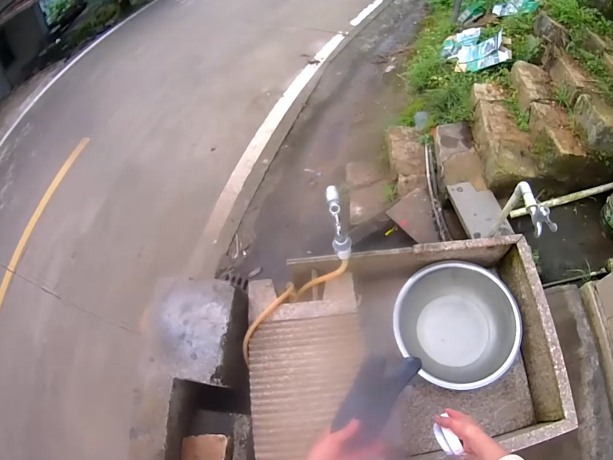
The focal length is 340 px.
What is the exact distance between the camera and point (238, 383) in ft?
2.54

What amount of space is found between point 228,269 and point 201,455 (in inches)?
66.96

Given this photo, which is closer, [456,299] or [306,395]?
[306,395]

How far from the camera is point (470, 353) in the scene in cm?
85.9

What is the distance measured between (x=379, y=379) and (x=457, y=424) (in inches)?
15.41

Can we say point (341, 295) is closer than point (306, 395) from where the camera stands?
No

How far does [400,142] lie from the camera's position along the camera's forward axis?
2.36 m

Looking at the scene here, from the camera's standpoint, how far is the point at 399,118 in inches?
102.21

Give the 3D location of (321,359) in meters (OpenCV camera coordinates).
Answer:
(0.029, 0.313, 0.797)

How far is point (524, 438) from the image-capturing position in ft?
1.91

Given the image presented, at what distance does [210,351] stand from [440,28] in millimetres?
3629

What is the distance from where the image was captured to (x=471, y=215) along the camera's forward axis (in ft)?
5.93

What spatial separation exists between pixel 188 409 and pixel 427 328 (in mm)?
701

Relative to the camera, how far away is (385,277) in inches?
38.08

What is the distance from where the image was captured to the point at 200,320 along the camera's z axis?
0.79 metres

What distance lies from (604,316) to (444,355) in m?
1.01

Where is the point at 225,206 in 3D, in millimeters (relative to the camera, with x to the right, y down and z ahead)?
(-604, -174, 2490)

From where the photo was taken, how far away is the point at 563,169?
1640 mm

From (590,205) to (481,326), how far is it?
1.69 meters

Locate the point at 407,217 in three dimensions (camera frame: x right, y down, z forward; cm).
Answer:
(64.0, -8.3, 212.9)
